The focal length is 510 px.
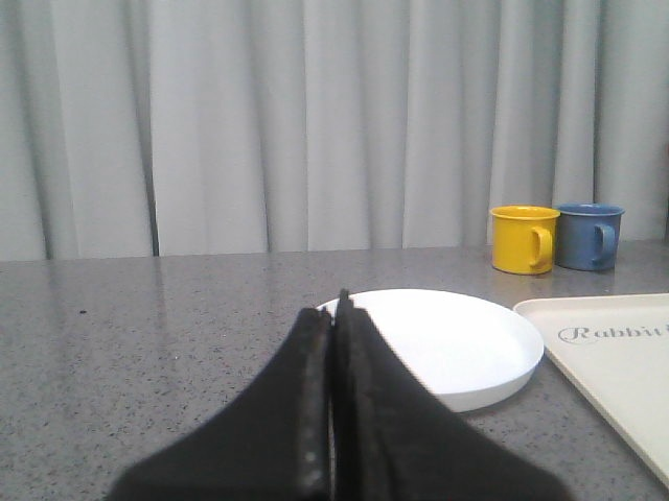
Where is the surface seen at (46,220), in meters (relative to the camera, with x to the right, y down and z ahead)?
(-0.396, -0.009, 0.708)

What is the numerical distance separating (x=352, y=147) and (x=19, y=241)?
470mm

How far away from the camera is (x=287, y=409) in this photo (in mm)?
74

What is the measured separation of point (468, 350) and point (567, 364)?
0.071 m

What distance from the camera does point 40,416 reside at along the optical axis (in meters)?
0.330

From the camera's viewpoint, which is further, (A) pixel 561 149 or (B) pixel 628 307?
(A) pixel 561 149

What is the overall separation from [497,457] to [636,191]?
76.8 cm

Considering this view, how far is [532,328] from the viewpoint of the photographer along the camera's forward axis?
0.391m

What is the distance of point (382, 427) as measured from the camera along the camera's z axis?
70 mm

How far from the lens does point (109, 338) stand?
44.7 centimetres

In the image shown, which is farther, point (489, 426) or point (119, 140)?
point (119, 140)

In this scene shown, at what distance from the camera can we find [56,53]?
644 mm

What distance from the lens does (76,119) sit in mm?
663

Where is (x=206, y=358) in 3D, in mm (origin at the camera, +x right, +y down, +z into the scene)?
(-101, 103, 403)

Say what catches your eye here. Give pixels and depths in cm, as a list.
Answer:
- round white plate (450,346): 40.8 cm

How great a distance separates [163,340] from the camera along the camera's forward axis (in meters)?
0.439

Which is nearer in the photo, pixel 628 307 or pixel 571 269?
pixel 628 307

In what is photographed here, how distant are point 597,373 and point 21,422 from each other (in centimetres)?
38.2
